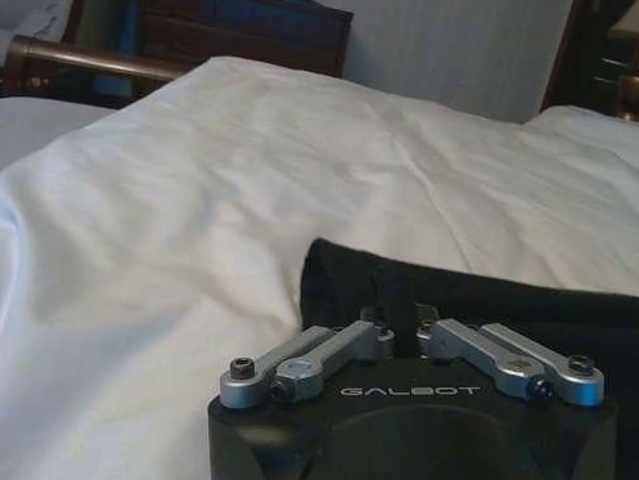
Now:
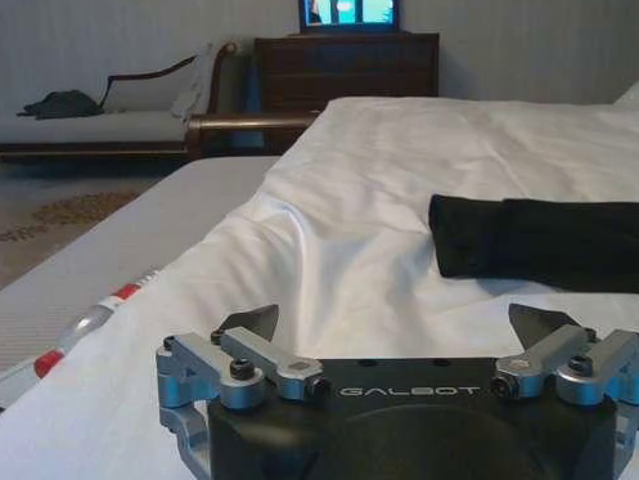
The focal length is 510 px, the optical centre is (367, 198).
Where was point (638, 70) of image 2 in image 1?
[538, 94]
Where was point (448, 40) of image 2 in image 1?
[360, 23]
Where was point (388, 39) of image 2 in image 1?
[297, 6]
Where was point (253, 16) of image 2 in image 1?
out of view
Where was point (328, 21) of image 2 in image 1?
out of view
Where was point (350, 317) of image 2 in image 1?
out of view
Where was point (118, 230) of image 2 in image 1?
out of view
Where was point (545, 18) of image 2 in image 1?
[462, 24]
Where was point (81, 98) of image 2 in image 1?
out of view
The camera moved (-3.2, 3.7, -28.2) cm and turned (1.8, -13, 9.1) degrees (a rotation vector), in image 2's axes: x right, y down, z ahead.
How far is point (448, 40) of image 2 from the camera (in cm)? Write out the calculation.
Match in image 1: (360, 23)
Lens distortion: small
Without the rotation = (360, 23) rotated by (-1.8, 13, -9.1) degrees = (449, 32)
Shift in y = 32 - 40 = -8 px, too small to triangulate
Estimated depth ≈ 357.8 cm
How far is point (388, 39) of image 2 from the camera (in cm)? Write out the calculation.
Match in image 1: (297, 6)
Lens distortion: small
Without the rotation = (297, 6) rotated by (-1.8, 13, -9.1) degrees = (385, 30)
Shift in y = 30 - 39 = -9 px, too small to triangulate
Estimated depth ≈ 312.5 cm
